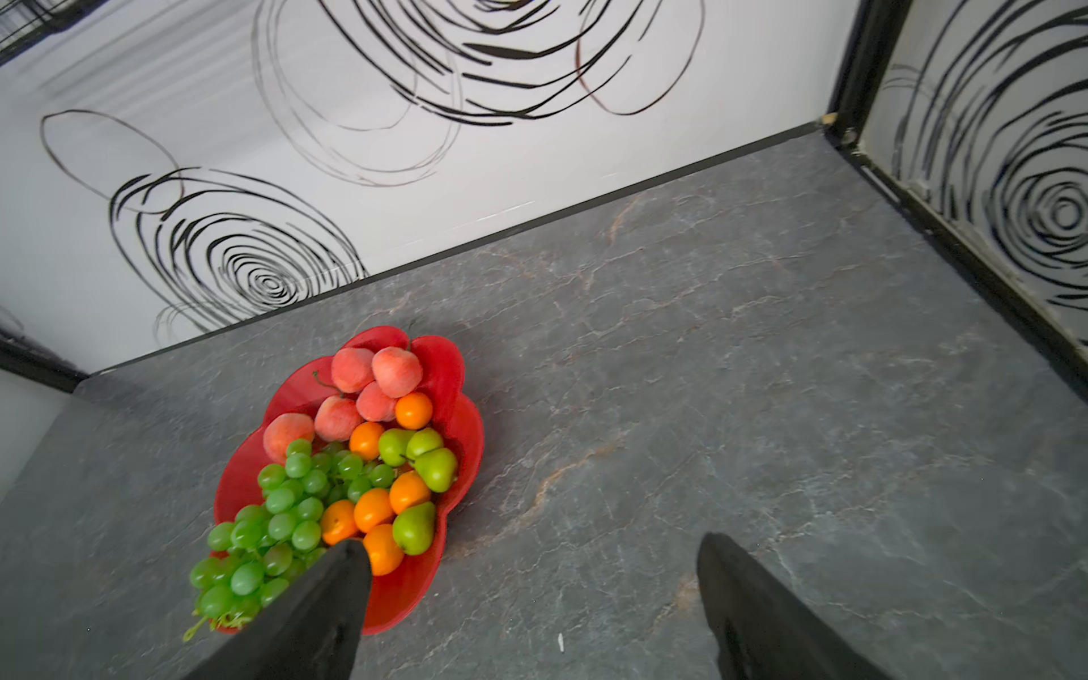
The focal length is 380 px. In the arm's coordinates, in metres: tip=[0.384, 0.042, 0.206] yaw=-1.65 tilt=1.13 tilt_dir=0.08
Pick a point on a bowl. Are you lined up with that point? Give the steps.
Bowl: pixel (448, 364)
Where the gripper would land if lowered vertically: (628, 606)
Gap right in the image ≈ -0.124 m
Gap up in the image ≈ 0.170 m
Image right, in the arm's axes = (cos(yaw), sin(yaw)) = (cos(-1.65), sin(-1.65)) = (-0.079, -0.997)
Image up, in the arm's axes = (-sin(yaw), cos(yaw)) = (0.997, -0.079)
Move = gap right · image right + gap up · image up = -0.124 · (-0.079, -0.997) + 0.170 · (0.997, -0.079) = (0.179, 0.110) m
Goal = tip + move = (0.384, 0.042) + (0.179, 0.110) = (0.563, 0.152) m
Distance to move = √(0.179² + 0.110²) = 0.210 m
Lined up (within 0.02 m)? 0.210 ≥ 0.02, so no
